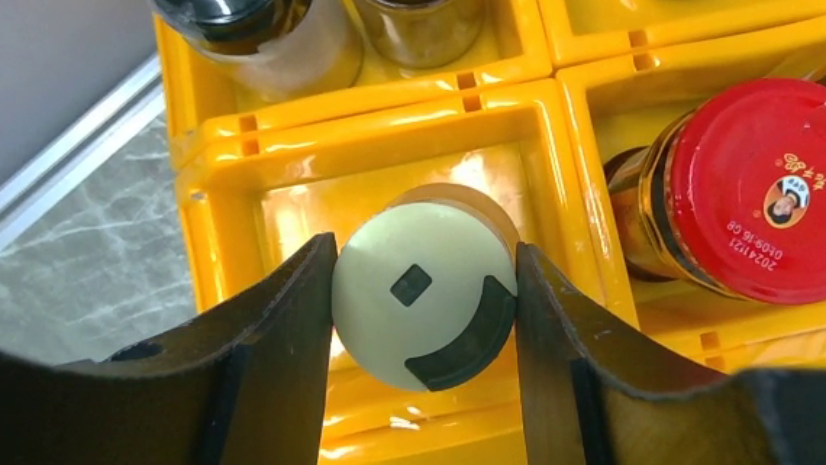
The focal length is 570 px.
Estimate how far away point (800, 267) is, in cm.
15.6
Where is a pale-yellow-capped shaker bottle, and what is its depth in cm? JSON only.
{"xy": [423, 302], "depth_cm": 13.6}
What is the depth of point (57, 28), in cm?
28.2
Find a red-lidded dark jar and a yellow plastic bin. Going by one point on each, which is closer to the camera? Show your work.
Red-lidded dark jar: at (776, 190), depth ~ 15.8 cm
Yellow plastic bin: at (493, 110), depth ~ 22.2 cm
Compare the depths: 15.8 < 22.2
Closer: red-lidded dark jar
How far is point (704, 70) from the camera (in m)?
0.233
